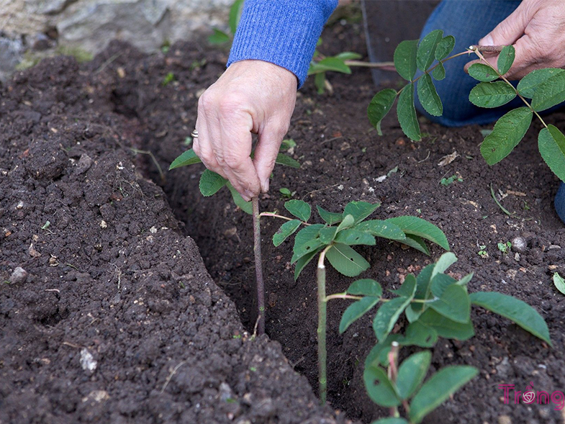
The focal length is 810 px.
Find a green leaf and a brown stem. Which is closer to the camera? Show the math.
Green leaf: pixel (513, 312), depth: about 71.7 cm
Brown stem: pixel (258, 267), depth: about 87.7 cm
Compare the depths: 71.7 < 87.7
Closer to the camera: green leaf
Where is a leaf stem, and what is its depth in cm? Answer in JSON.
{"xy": [321, 325], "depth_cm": 76.6}
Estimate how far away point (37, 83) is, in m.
1.168
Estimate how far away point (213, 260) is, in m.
1.010
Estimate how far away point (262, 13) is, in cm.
88.0
